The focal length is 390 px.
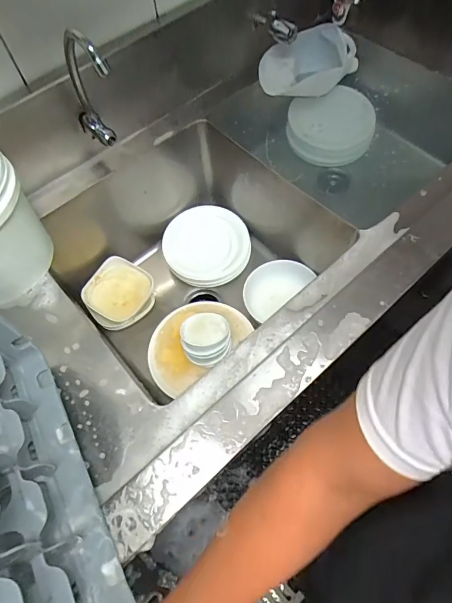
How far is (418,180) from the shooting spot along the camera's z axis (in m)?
0.967

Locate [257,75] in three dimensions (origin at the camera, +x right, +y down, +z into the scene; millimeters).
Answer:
(85, -610, 1054)

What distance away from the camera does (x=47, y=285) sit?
0.723 metres

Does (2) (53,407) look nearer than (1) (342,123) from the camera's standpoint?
Yes

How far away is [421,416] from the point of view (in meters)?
0.250

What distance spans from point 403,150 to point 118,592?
3.324ft

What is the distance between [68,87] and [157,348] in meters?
0.582

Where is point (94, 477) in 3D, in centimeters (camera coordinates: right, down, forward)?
(-19.1, 25.5, 56.8)

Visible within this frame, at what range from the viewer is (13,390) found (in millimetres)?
596

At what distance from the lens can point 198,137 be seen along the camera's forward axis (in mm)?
1002

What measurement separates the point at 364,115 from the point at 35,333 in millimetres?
993

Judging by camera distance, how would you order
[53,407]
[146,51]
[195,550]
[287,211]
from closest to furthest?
1. [53,407]
2. [146,51]
3. [287,211]
4. [195,550]

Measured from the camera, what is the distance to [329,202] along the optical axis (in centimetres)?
106.3

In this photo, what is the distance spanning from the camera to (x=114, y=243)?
3.863ft

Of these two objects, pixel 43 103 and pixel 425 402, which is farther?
pixel 43 103

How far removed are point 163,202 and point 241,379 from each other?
675mm

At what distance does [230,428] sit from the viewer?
1.846 ft

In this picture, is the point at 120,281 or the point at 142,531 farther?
the point at 120,281

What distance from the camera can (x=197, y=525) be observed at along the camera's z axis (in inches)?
51.49

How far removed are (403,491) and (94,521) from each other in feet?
1.270

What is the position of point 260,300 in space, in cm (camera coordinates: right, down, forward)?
(9.2, -0.2, 104.1)

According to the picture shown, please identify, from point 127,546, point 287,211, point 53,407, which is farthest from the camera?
point 287,211

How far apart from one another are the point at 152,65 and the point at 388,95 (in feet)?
2.006
